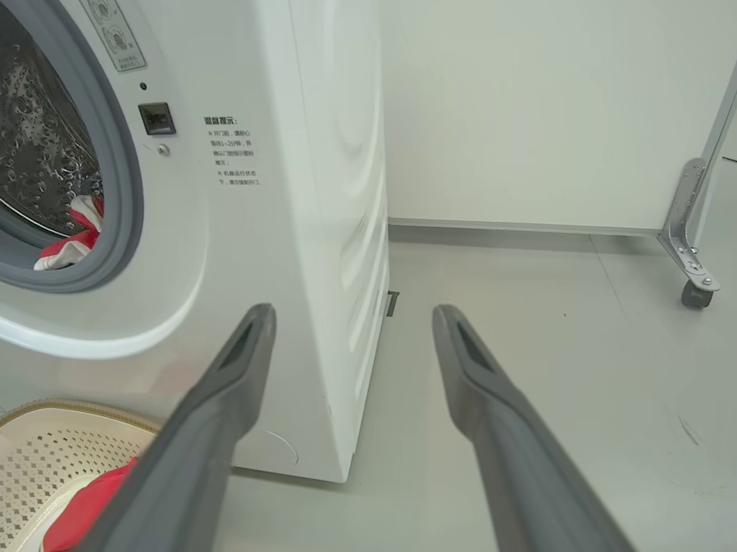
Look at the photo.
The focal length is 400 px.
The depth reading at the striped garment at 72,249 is 39.4 cm.
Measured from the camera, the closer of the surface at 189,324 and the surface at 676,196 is the surface at 189,324.
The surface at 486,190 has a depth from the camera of 89.8 cm.
